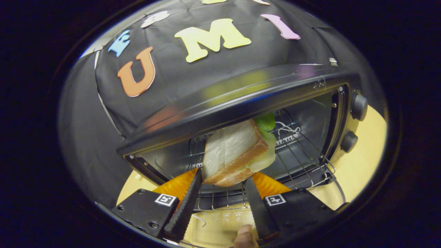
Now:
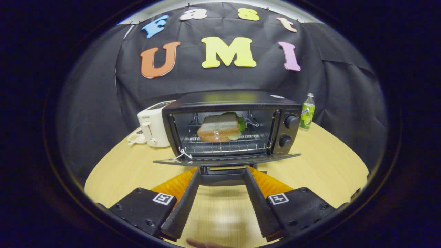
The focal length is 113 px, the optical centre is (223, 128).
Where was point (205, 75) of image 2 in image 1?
[195, 70]
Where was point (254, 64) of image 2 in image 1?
[248, 41]
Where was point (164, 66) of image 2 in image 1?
[146, 77]
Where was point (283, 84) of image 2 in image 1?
[291, 55]
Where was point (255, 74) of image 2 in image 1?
[254, 51]
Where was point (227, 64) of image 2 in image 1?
[216, 49]
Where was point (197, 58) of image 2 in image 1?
[178, 54]
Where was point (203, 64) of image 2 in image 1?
[188, 59]
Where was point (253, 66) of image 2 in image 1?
[248, 44]
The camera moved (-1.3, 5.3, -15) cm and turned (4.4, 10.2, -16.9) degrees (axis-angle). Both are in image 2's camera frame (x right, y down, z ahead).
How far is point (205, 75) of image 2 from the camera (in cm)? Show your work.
Same point in image 1: (195, 70)
Lens distortion: too large to triangulate
Estimated depth ≈ 61.3 cm
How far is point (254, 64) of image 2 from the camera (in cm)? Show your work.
Same point in image 1: (248, 41)
Lens distortion: too large to triangulate
Estimated depth ≈ 60.5 cm
